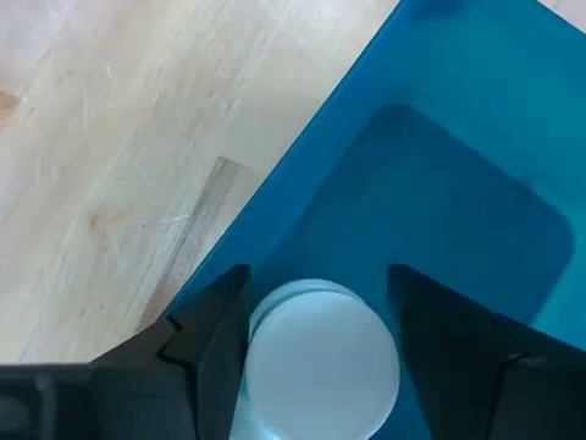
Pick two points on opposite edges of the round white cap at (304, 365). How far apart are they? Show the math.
True size ~ 3.1 cm
Edge pixels: (245, 365), (398, 365)
Apparent size = 398 - 245 = 153 px
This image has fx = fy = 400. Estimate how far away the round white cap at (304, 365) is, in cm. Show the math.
Depth = focal length * true size / apparent size = 400 * 3.1 / 153 = 8.1 cm
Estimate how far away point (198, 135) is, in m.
0.173
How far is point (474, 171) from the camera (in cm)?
17.3
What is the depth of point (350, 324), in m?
0.081
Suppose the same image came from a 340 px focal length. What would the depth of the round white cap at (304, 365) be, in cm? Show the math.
Depth = focal length * true size / apparent size = 340 * 3.1 / 153 = 6.9 cm
